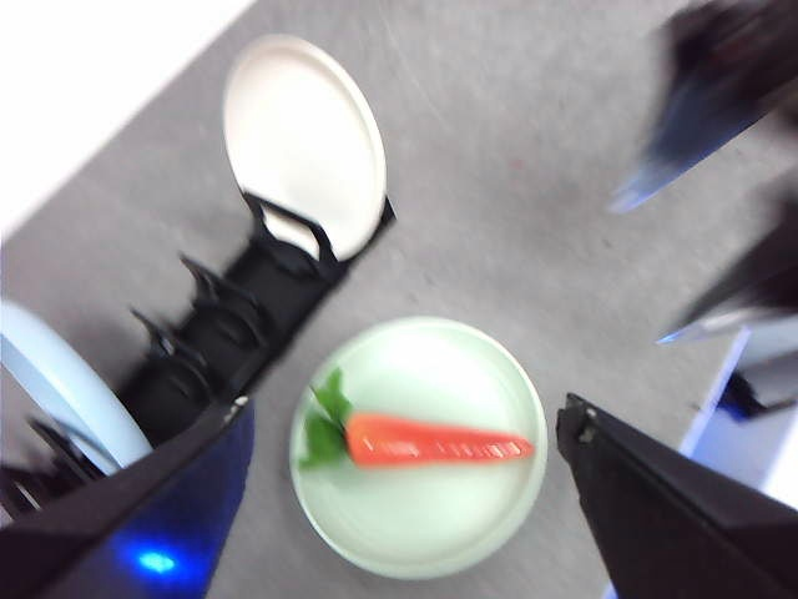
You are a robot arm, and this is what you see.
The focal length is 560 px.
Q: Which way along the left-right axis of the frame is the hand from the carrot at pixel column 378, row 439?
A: right
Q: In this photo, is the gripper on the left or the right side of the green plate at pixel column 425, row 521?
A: left
